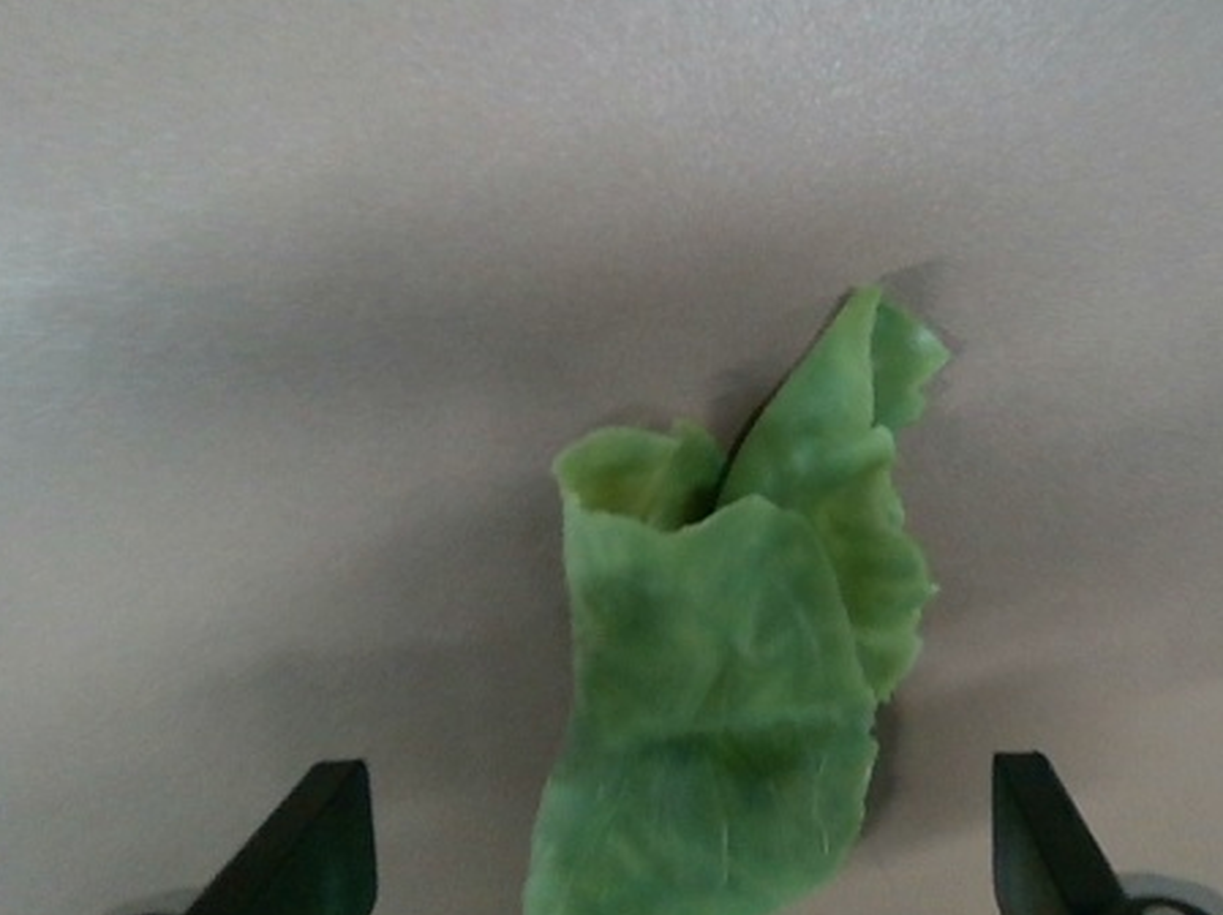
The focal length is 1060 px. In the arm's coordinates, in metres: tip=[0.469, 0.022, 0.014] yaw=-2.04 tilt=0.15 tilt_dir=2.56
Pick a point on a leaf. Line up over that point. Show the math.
Leaf: at (725, 714)
Spot straight below the gripper: (687, 755)
Gap right in the picture ≈ 0.006 m
Gap up in the picture ≈ 0.008 m
Picture right, in the arm's axes = (cos(yaw), sin(yaw)) = (cos(-2.04), sin(-2.04)) = (-0.452, -0.892)
Picture up, in the arm's axes = (-sin(yaw), cos(yaw)) = (0.892, -0.452)
Move = gap right · picture right + gap up · picture up = 0.006 · (-0.452, -0.892) + 0.008 · (0.892, -0.452) = (0.004, -0.009) m
New position = tip + move = (0.469, 0.022) + (0.004, -0.009) = (0.473, 0.013) m
Length of the move = √(0.004² + (-0.009)²) = 0.010 m
Lined up before the move (within 0.02 m)? 0.010 < 0.02, so yes
